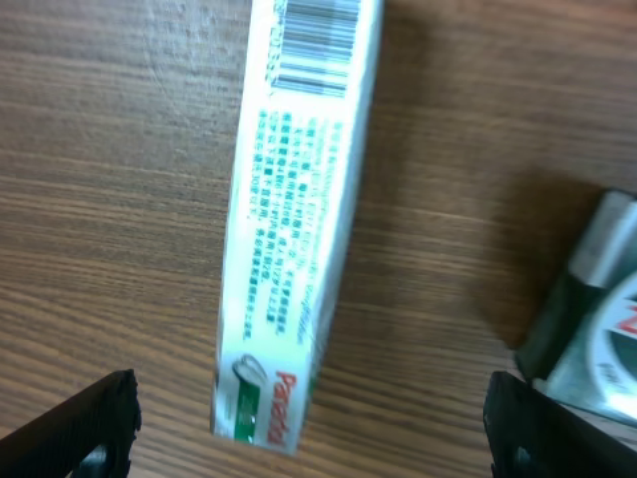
Q: how far apart the surface at column 105, row 81 and the surface at column 540, row 210
Use cm.
A: 14.6 cm
Q: Camera-to-surface at column 105, row 81 range? Use cm.
A: 13.9 cm
Q: What is the true 3D distance from the surface at column 439, row 235 to the surface at column 601, row 120? Use cm.
A: 5.7 cm
Q: Which is the far one, the surface at column 181, row 321 or the surface at column 601, row 120?
A: the surface at column 181, row 321
Q: Quick one: depth of the surface at column 439, row 235? Use cm.
A: 14.1 cm
